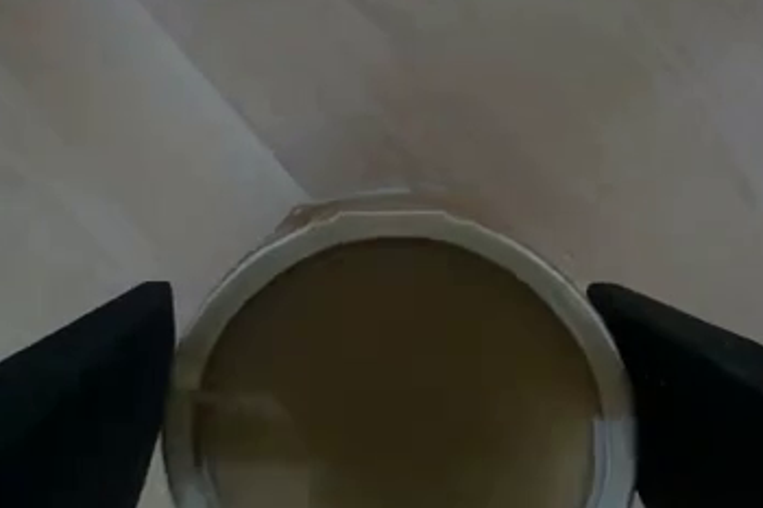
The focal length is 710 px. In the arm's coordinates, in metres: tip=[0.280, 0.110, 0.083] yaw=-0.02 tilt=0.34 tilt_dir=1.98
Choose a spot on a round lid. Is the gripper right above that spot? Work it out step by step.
Round lid: at (400, 371)
Spot straight below the gripper: (380, 308)
Offset right in the image ≈ 0.003 m
Offset up in the image ≈ -0.003 m
Image right, in the arm's axes = (cos(yaw), sin(yaw)) = (cos(-0.02), sin(-0.02)) = (1.000, -0.020)
Image up, in the arm's axes = (-sin(yaw), cos(yaw)) = (0.020, 1.000)
Move = offset right × image right + offset up × image up = 0.003 × (1.000, -0.020) + (-0.003) × (0.020, 1.000) = (0.003, -0.003) m
New position = tip + move = (0.280, 0.110) + (0.003, -0.003) = (0.283, 0.107) m
Distance to move = √(0.003² + (-0.003)²) = 0.004 m
Lined up (within 0.02 m)? 0.004 < 0.02, so yes
